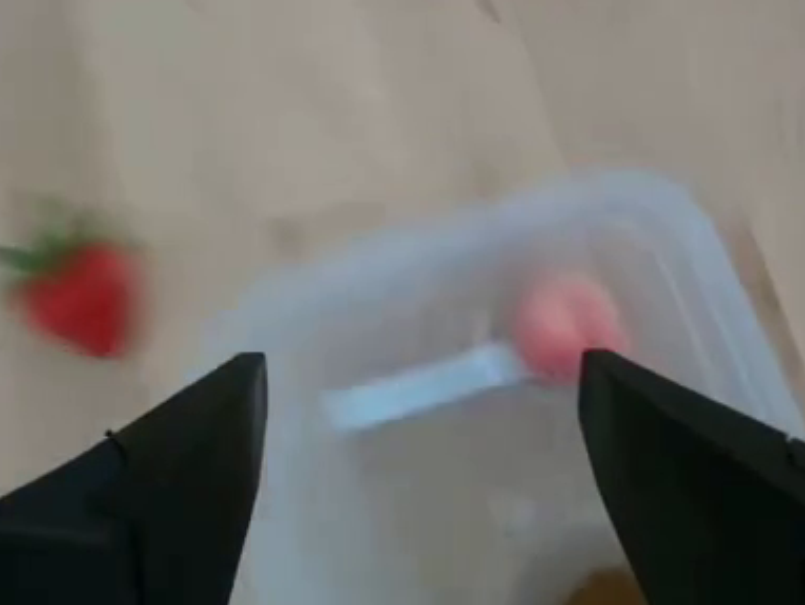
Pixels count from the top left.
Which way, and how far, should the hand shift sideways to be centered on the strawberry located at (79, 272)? 3.4 inches left
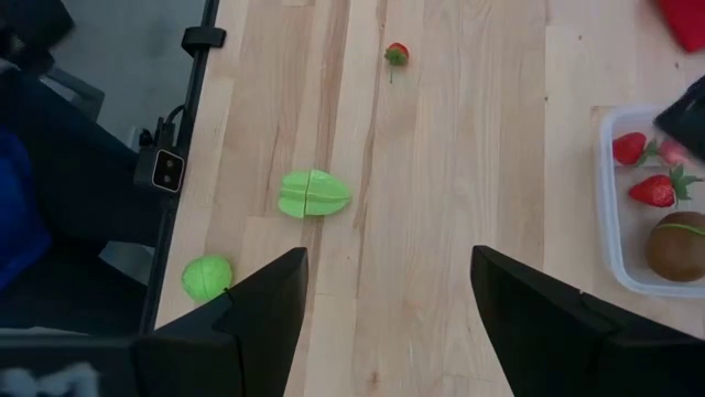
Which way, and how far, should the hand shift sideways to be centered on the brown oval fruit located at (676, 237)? 10.8 inches right
